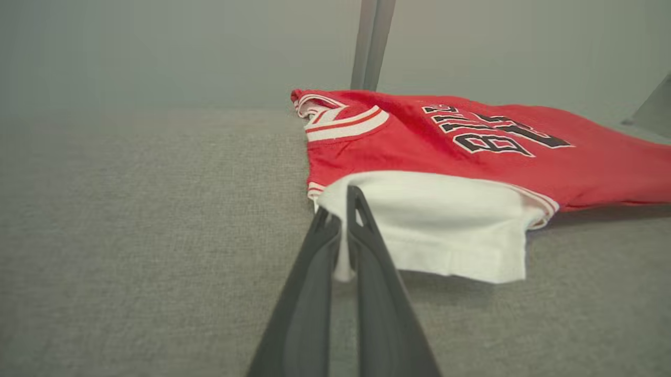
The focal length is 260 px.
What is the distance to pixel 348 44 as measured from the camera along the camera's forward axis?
0.548 metres

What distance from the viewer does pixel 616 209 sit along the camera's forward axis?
0.215 m

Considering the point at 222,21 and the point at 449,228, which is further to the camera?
the point at 222,21

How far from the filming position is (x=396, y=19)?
538 millimetres

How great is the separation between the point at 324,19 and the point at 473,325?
1.839ft

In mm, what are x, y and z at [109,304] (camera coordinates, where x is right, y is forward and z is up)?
(-110, 118, -60)

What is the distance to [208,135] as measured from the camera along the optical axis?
0.229 m

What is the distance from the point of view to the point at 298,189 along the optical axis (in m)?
0.189

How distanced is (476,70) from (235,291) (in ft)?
2.395

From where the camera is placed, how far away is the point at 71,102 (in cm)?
53.3

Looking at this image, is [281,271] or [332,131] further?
[332,131]

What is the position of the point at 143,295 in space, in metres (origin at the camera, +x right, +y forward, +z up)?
(-0.096, 0.123, -0.057)

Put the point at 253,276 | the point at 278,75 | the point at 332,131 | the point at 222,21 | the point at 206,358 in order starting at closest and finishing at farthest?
1. the point at 206,358
2. the point at 253,276
3. the point at 332,131
4. the point at 222,21
5. the point at 278,75

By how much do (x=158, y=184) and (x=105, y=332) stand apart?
98 mm

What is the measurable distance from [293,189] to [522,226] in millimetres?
145

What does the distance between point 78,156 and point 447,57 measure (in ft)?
2.243

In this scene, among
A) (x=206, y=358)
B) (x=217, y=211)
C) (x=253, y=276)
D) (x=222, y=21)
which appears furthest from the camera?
(x=222, y=21)

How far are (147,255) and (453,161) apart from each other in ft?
0.772

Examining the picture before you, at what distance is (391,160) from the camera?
0.219 metres

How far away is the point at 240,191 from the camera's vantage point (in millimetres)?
181

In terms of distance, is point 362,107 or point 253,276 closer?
point 253,276

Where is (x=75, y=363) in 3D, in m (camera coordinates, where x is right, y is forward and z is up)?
(-0.111, 0.099, -0.078)

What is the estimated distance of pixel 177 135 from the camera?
0.741 ft
